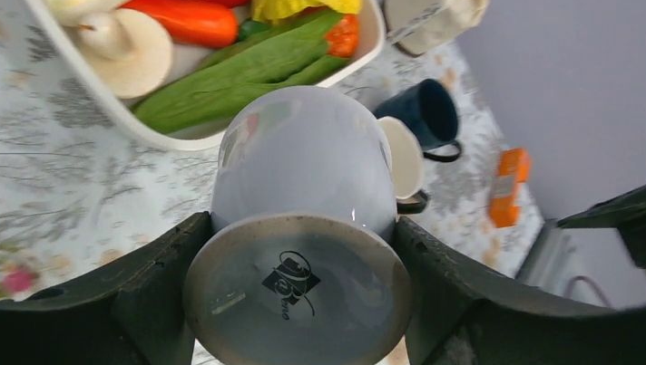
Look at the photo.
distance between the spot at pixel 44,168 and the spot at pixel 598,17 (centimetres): 80.2
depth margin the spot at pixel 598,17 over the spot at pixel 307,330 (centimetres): 53.1
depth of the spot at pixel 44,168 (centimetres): 29.6
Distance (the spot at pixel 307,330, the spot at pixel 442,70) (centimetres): 66.9
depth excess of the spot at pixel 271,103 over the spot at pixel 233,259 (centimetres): 3.4
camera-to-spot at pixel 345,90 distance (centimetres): 53.0
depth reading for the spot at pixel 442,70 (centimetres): 70.1
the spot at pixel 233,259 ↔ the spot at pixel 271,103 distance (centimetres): 5.9
